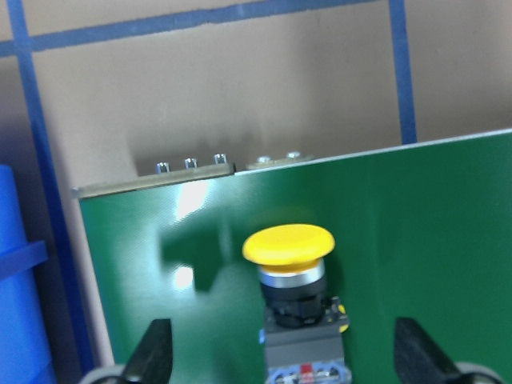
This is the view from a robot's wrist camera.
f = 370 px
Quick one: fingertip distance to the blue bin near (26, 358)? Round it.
18 cm
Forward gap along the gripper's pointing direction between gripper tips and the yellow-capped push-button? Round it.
1 cm
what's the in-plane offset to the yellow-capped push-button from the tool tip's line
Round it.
right 0 cm, then up 3 cm
